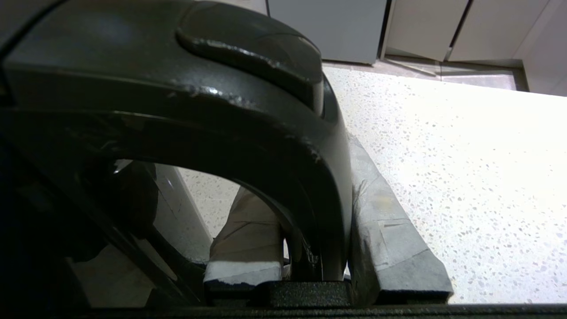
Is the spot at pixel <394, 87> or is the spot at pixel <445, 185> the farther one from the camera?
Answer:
The spot at pixel <394, 87>
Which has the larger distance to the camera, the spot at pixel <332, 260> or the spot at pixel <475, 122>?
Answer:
The spot at pixel <475, 122>
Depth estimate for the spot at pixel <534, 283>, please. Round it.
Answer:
23 cm
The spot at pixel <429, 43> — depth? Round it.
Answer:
146 cm
